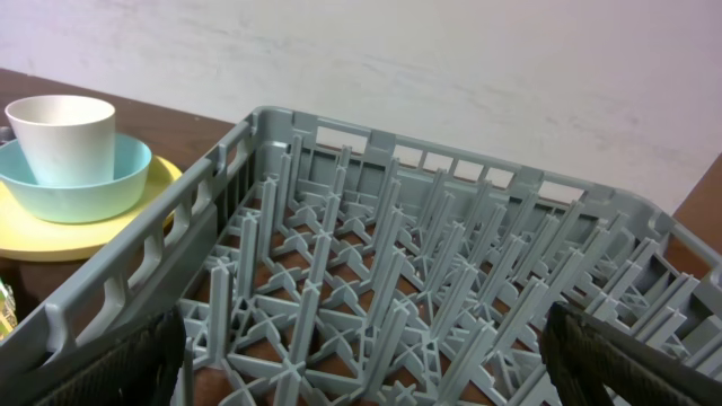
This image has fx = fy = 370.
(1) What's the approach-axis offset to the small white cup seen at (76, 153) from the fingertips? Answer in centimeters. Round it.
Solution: 23 centimeters
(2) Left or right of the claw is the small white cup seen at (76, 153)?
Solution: left
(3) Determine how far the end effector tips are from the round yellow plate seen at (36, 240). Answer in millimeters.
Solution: 333 millimeters
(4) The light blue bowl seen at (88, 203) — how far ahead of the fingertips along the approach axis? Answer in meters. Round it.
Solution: 0.21 meters
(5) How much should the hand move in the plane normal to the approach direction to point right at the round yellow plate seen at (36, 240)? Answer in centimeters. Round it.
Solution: left: 27 centimeters / down: 8 centimeters
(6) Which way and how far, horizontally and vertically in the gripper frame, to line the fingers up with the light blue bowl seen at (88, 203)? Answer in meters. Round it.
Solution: left: 0.23 meters / down: 0.06 meters
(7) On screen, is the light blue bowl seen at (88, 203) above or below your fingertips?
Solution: above
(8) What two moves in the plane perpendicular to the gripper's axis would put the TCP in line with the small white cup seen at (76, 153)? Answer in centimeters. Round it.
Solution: left: 24 centimeters / down: 2 centimeters
